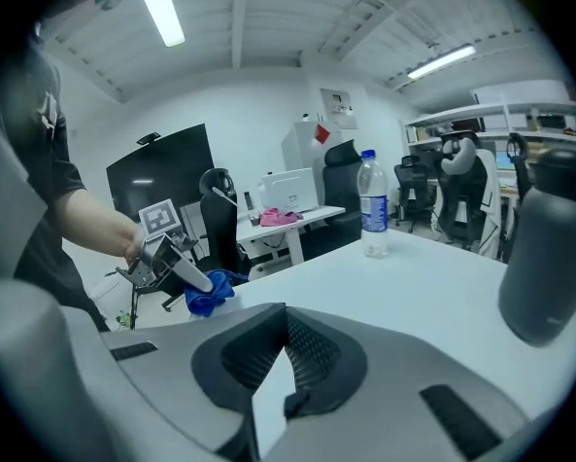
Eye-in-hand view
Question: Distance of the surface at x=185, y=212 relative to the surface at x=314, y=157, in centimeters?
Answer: 151 centimeters

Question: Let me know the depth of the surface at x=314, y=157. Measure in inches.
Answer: 51 inches

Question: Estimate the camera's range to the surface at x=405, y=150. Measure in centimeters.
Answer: 220 centimeters

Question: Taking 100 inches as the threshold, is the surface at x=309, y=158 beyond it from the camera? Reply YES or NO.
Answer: NO

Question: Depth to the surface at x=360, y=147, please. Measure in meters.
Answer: 1.80 meters

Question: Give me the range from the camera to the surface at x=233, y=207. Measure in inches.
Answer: 35 inches

